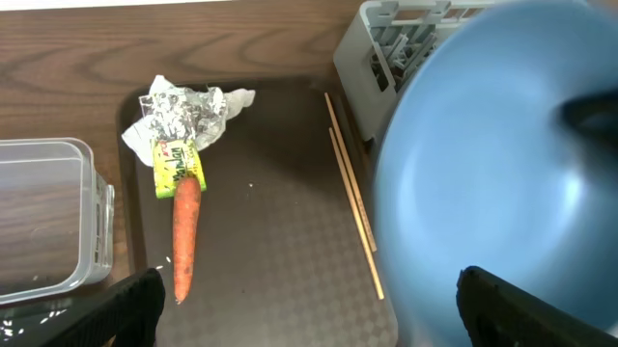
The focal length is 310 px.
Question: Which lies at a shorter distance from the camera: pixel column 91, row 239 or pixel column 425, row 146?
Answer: Pixel column 425, row 146

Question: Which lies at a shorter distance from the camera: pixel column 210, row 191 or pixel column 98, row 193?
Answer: Pixel column 98, row 193

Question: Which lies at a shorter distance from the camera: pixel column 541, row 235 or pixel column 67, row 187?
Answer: Pixel column 541, row 235

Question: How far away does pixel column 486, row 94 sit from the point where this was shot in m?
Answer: 0.199 m

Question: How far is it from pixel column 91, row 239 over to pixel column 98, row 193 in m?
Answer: 0.056 m

